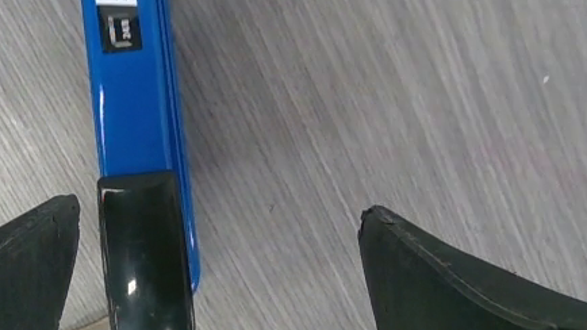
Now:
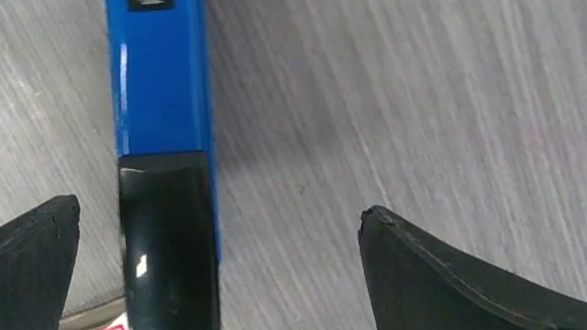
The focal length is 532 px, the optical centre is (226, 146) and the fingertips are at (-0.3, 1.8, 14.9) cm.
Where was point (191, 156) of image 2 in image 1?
[162, 175]
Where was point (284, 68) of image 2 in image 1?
[248, 98]
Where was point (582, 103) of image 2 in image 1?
[520, 118]
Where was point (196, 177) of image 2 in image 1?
[168, 193]
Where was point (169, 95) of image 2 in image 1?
[141, 123]
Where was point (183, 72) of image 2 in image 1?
[152, 103]
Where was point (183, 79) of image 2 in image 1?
[152, 109]
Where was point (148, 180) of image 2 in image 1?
[125, 198]
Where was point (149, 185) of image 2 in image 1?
[126, 203]
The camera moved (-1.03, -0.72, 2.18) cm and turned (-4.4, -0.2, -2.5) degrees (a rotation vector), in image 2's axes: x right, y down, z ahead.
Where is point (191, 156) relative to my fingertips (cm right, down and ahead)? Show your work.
In image 1: (162, 175)
Lens distortion: small
With the camera's turn undone = (162, 175) rotated by (4.4, 0.2, 2.5) degrees = (164, 131)
Disparity in x = 164 - 191 = -27 px
Pixels from centre = 164 - 226 = -62 px
Depth = (focal length * move right - pixels from centre * move ahead) / disparity = (532 * (-1.03) - (-62) * 2.18) / (-27) = (-547.96 - (-135.16)) / (-27) = -412.8 / (-27) = 15.3 cm
Right of the camera = (x - centre x) * depth / focal length = (191 - 226) * 15.3 / 532 = -1.0 cm
Down from the camera = (y - centre y) * depth / focal length = (156 - 146) * 15.3 / 532 = 0.3 cm
Offset = (right, down, depth) - fingertips = (-1.0, 0.3, 15.3) - (-0.3, 1.8, 14.9) = (-0.7, -1.5, 0.4) cm
Between the fingers? maybe
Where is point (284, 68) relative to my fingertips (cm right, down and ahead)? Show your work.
In image 1: (248, 98)
Lens distortion: small
With the camera's turn undone = (248, 98) rotated by (4.4, 0.2, 2.5) degrees = (253, 58)
Disparity in x = 253 - 284 = -31 px
Pixels from centre = 253 - 226 = 27 px
Depth = (focal length * move right - pixels from centre * move ahead) / disparity = (532 * (-1.03) - 27 * 2.18) / (-31) = (-547.96 - 58.86) / (-31) = -606.82 / (-31) = 19.6 cm
Right of the camera = (x - centre x) * depth / focal length = (284 - 226) * 19.6 / 532 = 2.1 cm
Down from the camera = (y - centre y) * depth / focal length = (68 - 146) * 19.6 / 532 = -2.9 cm
Offset = (right, down, depth) - fingertips = (2.1, -2.9, 19.6) - (-0.3, 1.8, 14.9) = (2.4, -4.7, 4.7) cm
Between the fingers? no
